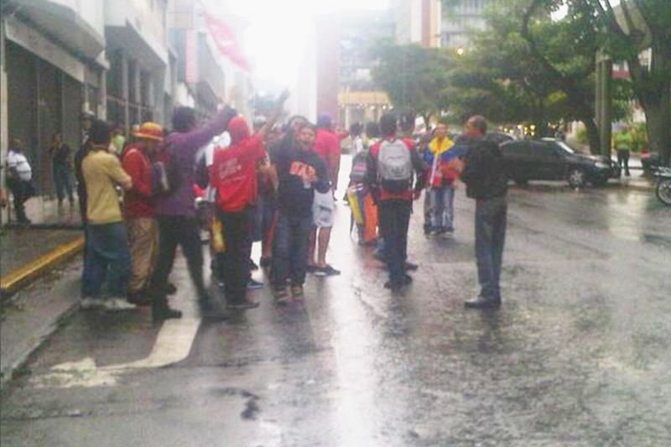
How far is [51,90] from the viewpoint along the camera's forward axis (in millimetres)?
28688

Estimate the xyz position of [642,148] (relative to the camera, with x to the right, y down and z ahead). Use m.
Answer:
(15.74, -3.87, 65.88)

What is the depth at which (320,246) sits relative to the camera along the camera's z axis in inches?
561

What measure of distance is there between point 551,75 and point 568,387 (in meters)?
36.7

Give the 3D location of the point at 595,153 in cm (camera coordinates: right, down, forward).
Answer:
(925, -251, 4581)

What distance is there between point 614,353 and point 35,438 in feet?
13.9

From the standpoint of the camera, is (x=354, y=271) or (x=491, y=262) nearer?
(x=491, y=262)

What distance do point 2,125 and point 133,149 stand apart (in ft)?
32.2

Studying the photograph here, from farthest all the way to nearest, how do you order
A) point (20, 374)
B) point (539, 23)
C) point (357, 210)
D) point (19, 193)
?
point (539, 23)
point (19, 193)
point (357, 210)
point (20, 374)

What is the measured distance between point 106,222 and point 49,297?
1.72m

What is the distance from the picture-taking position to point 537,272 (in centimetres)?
1430

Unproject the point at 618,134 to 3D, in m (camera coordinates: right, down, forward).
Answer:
(9.97, -3.13, 45.31)

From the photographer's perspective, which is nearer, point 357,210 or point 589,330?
point 589,330

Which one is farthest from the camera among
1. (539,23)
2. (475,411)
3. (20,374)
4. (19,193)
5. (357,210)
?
(539,23)

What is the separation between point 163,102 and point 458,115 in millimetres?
16453

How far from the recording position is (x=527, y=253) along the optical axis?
16375mm

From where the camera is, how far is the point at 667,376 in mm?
8344

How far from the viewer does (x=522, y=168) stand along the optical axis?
3850 centimetres

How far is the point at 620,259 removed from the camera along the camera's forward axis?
15336 millimetres

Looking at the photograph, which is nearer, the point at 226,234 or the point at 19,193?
the point at 226,234

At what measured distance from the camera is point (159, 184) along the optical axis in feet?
36.1

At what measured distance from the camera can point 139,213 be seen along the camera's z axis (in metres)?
11.6

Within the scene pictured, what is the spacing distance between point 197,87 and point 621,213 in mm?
47152
